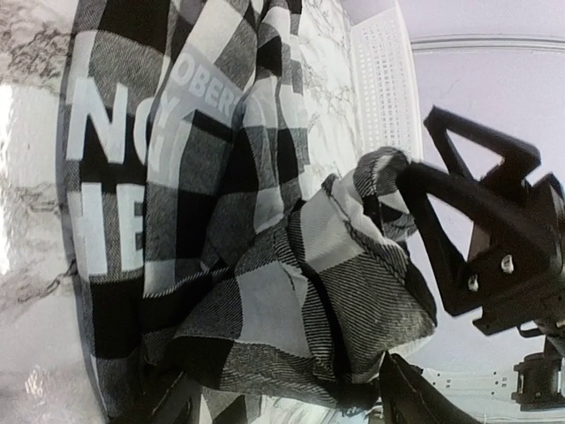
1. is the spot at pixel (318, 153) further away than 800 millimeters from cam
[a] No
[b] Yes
a
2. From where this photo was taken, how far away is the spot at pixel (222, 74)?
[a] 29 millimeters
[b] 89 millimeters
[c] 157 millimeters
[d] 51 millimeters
c
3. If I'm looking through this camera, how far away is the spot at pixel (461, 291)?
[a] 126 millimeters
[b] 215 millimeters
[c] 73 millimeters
a
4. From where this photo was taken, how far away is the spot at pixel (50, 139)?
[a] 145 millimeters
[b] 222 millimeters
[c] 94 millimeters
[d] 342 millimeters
c
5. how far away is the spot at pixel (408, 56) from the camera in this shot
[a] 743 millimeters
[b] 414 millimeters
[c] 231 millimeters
b
